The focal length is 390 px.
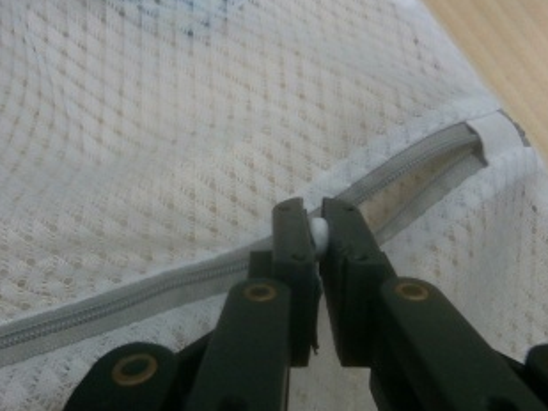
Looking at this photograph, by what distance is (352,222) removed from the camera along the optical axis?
3.44 inches

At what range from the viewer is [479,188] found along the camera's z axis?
0.12m

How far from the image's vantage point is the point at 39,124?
147 mm

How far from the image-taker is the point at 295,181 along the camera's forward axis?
126 millimetres

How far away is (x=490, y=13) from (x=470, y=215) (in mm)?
103

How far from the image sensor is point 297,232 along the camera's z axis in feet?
0.28

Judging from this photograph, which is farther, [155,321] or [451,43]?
[451,43]

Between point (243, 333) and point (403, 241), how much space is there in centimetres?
7.3

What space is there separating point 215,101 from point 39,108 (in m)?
0.07

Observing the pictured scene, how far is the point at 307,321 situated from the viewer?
0.240ft

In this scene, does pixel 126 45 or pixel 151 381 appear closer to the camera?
pixel 151 381

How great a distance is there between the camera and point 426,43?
0.509 ft

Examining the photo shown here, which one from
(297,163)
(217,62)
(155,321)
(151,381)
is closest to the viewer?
(151,381)

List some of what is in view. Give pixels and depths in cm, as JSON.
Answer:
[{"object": "zipper", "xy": [403, 163], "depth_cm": 12.0}]

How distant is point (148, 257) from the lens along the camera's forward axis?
4.64 inches

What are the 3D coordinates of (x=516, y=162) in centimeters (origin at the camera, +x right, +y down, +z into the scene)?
(7.9, -1.4, 12.4)

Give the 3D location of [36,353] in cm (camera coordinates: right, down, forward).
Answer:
(-6.3, 4.0, 10.3)
